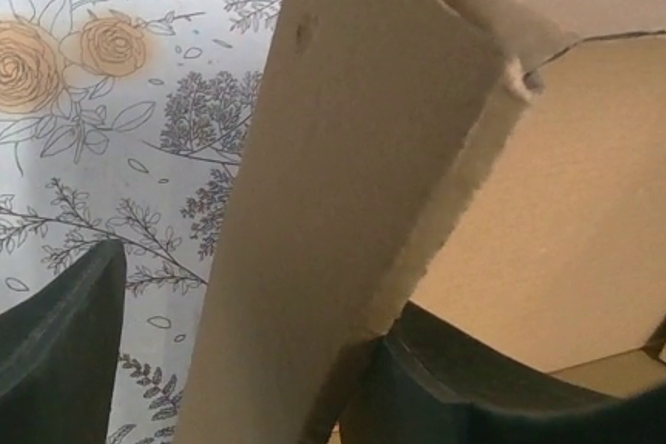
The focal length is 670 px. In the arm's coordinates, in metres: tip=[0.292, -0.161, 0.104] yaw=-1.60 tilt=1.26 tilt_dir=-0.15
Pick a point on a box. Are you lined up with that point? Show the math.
Box: pixel (484, 162)
Going straight down, the gripper lands at: (226, 260)
Gap right in the picture ≈ 0.006 m
Gap up in the picture ≈ -0.004 m
Picture right, in the arm's axes = (cos(yaw), sin(yaw)) = (cos(-1.60), sin(-1.60)) = (-0.029, -1.000)
Picture up, in the arm's axes = (-sin(yaw), cos(yaw)) = (1.000, -0.029)
Move = gap right × picture right + gap up × picture up = 0.006 × (-0.029, -1.000) + (-0.004) × (1.000, -0.029) = (-0.004, -0.006) m
Goal = tip + move = (0.292, -0.161) + (-0.004, -0.006) = (0.288, -0.167) m
Distance to move = √((-0.004)² + (-0.006)²) = 0.007 m
Lined up (within 0.02 m)? 0.007 < 0.02, so yes
